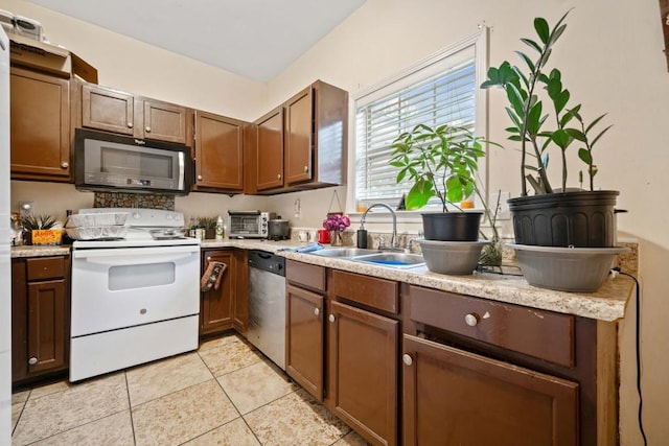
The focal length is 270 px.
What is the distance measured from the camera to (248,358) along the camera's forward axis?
2105 millimetres

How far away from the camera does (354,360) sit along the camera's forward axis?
128 cm

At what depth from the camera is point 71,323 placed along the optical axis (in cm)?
175

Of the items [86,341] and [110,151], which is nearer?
[86,341]

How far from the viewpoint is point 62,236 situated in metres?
2.00

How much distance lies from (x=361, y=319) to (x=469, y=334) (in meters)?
0.49

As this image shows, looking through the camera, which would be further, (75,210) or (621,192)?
(75,210)

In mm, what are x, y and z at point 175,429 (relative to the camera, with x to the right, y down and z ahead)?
(-809, 1050, 1390)

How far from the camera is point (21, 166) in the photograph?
1.87 meters

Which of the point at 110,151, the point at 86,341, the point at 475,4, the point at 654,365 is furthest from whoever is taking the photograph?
the point at 110,151

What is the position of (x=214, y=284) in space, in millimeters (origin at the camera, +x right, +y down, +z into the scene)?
(-1011, 521, 2314)

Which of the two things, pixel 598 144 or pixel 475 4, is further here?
pixel 475 4

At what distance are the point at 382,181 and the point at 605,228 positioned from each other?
4.68 feet

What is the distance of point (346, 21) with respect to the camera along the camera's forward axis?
2.30 m

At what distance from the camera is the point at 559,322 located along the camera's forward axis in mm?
707

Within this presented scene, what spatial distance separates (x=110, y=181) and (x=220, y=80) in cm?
167

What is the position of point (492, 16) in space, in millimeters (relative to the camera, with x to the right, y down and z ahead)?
(831, -1085, 1437)

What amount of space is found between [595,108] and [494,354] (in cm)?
109

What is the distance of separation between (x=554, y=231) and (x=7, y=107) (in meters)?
1.71

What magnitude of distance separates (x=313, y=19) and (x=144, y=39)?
163cm

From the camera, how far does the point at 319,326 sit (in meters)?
1.48

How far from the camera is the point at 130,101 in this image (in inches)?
89.4

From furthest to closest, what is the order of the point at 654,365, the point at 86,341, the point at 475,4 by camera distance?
1. the point at 86,341
2. the point at 475,4
3. the point at 654,365
